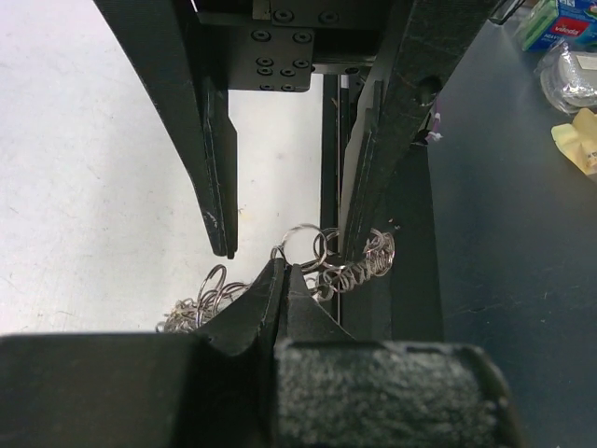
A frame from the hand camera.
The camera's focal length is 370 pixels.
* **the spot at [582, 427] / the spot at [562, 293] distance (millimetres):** 166
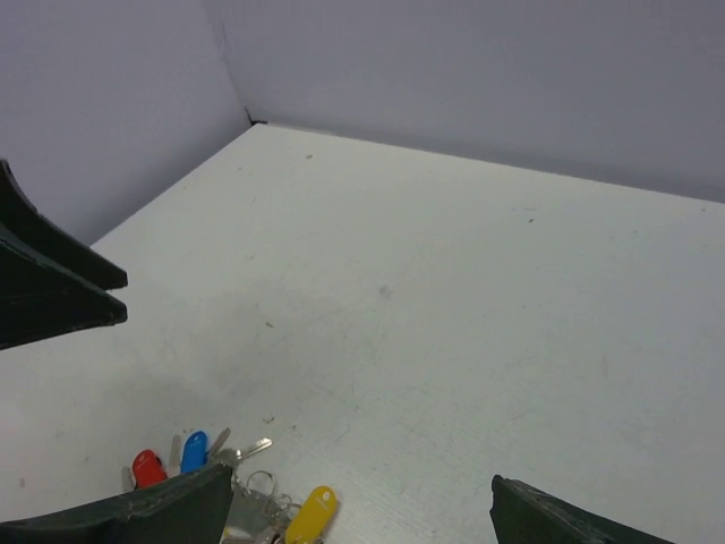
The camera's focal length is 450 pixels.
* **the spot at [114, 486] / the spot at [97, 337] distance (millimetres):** 193
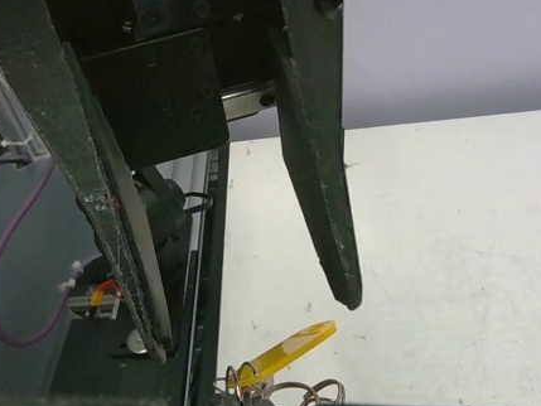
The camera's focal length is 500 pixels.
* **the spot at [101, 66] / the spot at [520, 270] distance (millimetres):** 495
